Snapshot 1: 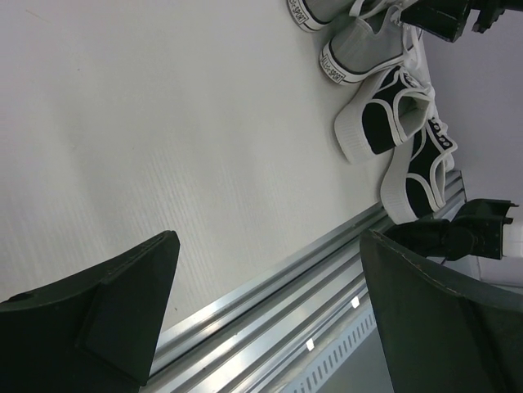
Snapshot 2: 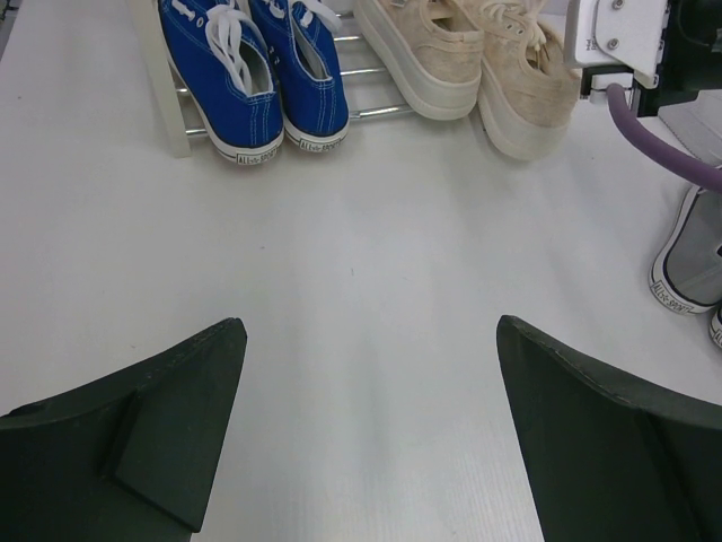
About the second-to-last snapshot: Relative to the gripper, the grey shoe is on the right.
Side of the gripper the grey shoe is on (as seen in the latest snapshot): right
